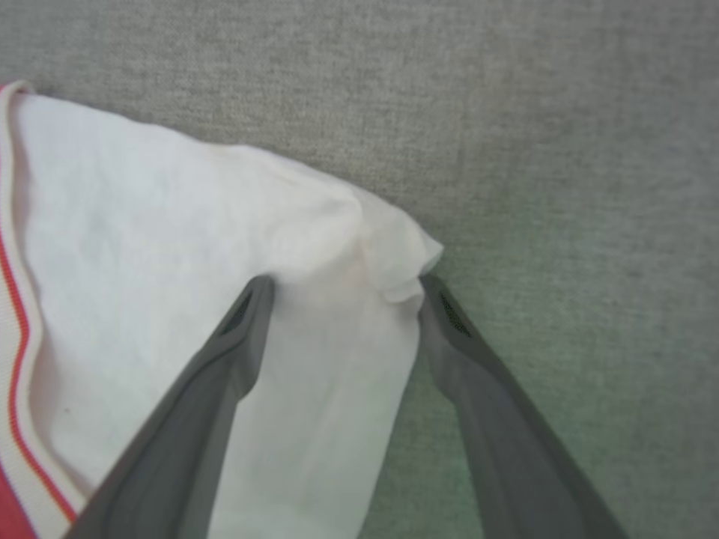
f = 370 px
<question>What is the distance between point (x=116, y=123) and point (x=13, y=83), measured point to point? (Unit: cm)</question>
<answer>3.5</answer>
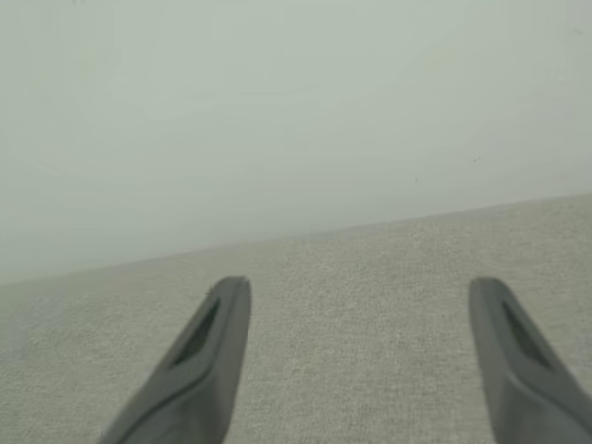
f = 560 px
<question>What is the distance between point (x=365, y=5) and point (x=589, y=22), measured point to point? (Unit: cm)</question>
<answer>21.7</answer>
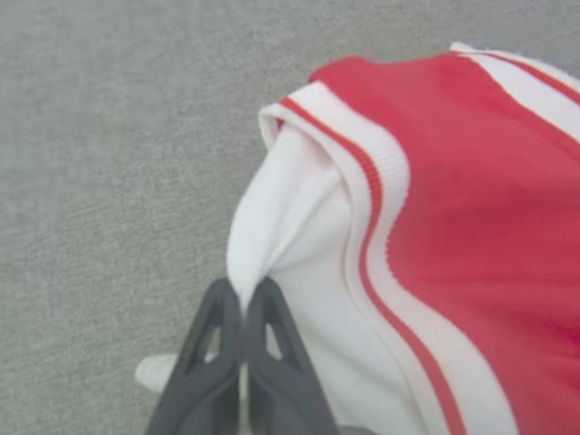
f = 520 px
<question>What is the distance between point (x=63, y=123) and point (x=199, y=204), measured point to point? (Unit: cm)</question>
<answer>7.4</answer>
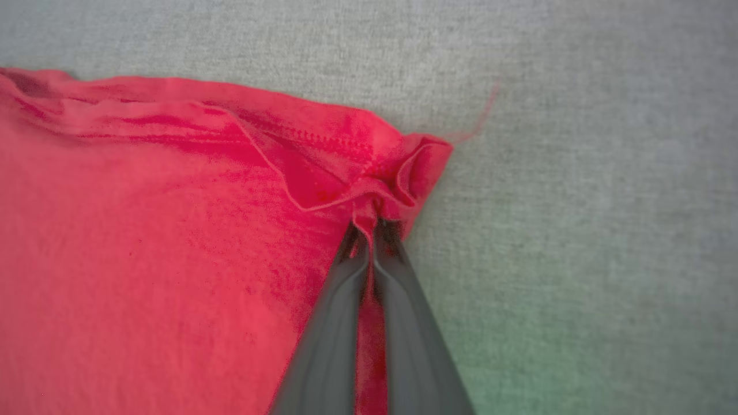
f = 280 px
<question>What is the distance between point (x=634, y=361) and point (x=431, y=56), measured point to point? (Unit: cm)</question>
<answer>12.7</answer>
